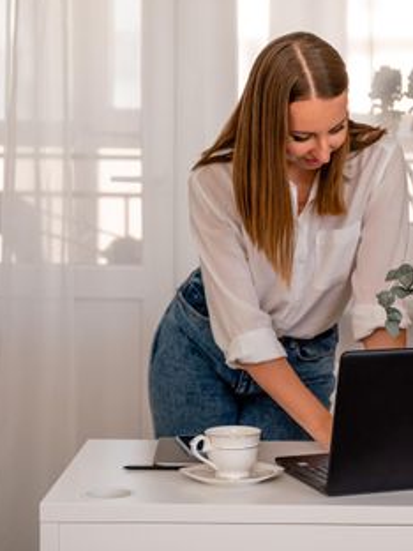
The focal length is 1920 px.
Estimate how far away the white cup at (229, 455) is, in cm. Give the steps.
Edges: (189, 448), (258, 448)
Actual size ≈ 10.2 cm
Size in the image = 258 - 189 = 69 px
Distance from the camera = focal length · actual size / size in the image = 1920 · 10.2 / 69 = 283.8 cm
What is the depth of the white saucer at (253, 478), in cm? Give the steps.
Edges: (183, 475), (283, 473)
Actual size ≈ 14.9 cm
Size in the image = √((283 - 183)² + (475 - 473)²) = 100 px
Distance from the camera = focal length · actual size / size in the image = 1920 · 14.9 / 100 = 286.1 cm
